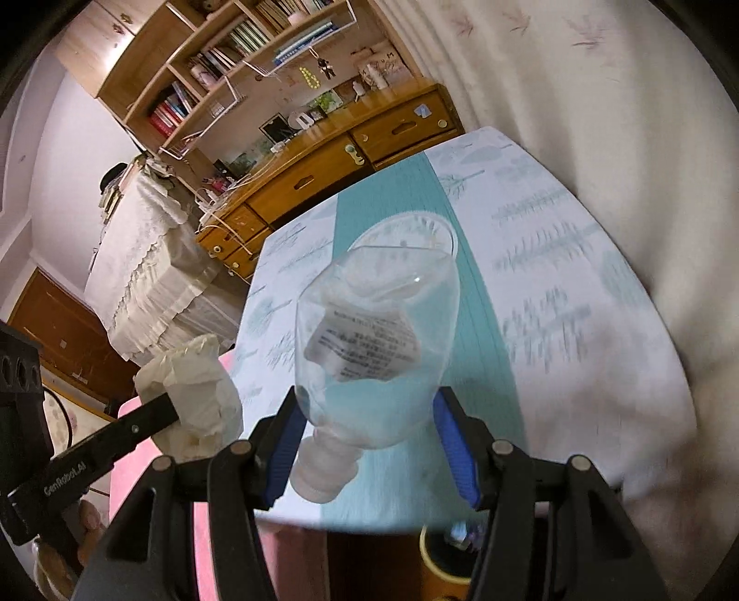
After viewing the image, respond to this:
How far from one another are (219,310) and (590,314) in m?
1.498

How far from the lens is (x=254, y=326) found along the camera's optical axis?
533mm

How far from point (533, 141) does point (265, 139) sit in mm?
1350

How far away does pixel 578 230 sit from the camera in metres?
0.278

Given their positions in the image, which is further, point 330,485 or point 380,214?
point 380,214

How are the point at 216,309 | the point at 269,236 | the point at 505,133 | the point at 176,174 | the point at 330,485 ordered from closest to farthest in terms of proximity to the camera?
the point at 330,485, the point at 505,133, the point at 269,236, the point at 176,174, the point at 216,309

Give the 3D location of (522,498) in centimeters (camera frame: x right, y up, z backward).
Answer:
(3.7, -4.4, -5.2)

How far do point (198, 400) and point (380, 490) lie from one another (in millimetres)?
210

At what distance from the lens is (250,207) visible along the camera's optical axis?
1.007 metres

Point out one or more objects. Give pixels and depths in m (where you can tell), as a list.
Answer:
- tissue (194, 393): 0.136 m
- clear plastic bottle (379, 323)

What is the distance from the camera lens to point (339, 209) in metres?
0.595

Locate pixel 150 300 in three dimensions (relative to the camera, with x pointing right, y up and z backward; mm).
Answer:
(-1243, 93, -1236)

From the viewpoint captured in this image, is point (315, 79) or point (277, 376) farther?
point (315, 79)

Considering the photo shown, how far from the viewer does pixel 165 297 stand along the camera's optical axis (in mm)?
1224

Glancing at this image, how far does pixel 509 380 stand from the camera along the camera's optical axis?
0.251 m

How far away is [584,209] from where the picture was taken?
285mm

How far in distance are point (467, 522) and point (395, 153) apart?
1021mm

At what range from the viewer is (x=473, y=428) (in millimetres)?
86
